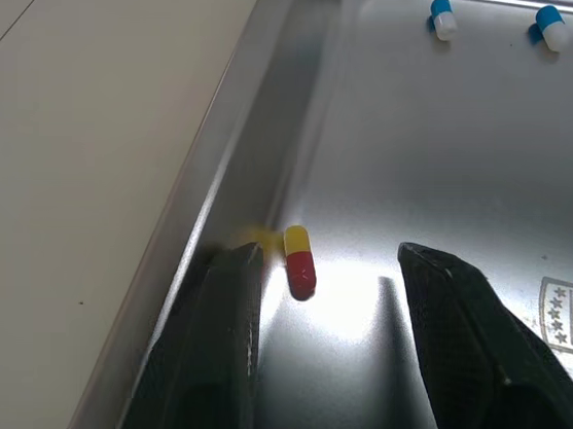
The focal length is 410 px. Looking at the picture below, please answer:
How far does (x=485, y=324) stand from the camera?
62 millimetres

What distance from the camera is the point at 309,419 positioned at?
96 mm

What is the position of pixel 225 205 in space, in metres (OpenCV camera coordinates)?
(-0.016, -0.002, 0.107)

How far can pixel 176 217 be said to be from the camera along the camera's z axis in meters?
0.099

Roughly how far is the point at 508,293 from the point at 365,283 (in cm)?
3.9

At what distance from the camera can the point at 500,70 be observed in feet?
0.478

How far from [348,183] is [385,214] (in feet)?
0.050

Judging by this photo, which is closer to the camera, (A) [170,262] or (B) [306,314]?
(A) [170,262]

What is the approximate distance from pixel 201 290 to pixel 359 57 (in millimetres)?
118

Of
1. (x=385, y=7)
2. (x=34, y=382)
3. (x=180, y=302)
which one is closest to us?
(x=180, y=302)

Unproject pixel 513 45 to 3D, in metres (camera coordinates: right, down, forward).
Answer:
(0.087, -0.065, 0.151)

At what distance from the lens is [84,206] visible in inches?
5.07

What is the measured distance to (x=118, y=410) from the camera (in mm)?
71

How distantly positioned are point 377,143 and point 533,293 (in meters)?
0.064

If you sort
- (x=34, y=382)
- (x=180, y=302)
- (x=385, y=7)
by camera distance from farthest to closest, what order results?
(x=385, y=7), (x=34, y=382), (x=180, y=302)

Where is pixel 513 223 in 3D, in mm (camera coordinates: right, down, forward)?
(67, 3, 116)

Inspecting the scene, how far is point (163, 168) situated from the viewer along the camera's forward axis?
131 millimetres

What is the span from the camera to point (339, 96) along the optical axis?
14.5cm

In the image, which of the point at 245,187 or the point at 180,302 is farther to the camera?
the point at 245,187

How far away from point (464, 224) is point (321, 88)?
69mm

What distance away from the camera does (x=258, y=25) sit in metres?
0.135

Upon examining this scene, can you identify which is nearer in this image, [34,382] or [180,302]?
[180,302]

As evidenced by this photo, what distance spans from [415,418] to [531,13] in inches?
6.27
